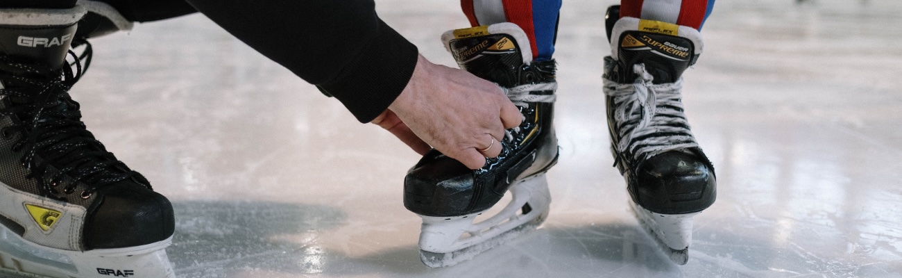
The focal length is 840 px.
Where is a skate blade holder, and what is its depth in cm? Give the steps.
Location: (487, 231)
Edge pixels: (420, 254), (550, 195)
Apparent span = √((550 − 420)² + (254 − 195)²) = 143 px
Real span ≈ 15.8 cm
Depth = focal length × real span ÷ apparent span = 840 × 15.8 ÷ 143 = 92.8 cm
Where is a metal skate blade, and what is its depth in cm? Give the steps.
Location: (478, 247)
Edge pixels: (423, 263), (547, 214)
Apparent span = √((547 − 423)² + (263 − 214)²) = 133 px
Real span ≈ 14.3 cm
Depth = focal length × real span ÷ apparent span = 840 × 14.3 ÷ 133 = 90.3 cm
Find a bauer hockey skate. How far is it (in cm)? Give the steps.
Location: (657, 127)
Edge pixels: (639, 19), (678, 263)
Apparent span = √((678 − 639)² + (263 − 19)²) = 247 px
Real span ≈ 26.6 cm
Depth = focal length × real span ÷ apparent span = 840 × 26.6 ÷ 247 = 90.5 cm
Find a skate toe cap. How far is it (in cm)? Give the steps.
Location: (128, 217)
Edge pixels: (86, 225), (171, 210)
Apparent span = √((171 − 86)² + (225 − 210)²) = 86 px
Real span ≈ 8.0 cm
Depth = focal length × real span ÷ apparent span = 840 × 8.0 ÷ 86 = 78.1 cm
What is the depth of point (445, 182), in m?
0.850
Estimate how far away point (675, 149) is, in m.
0.894
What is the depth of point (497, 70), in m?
0.926
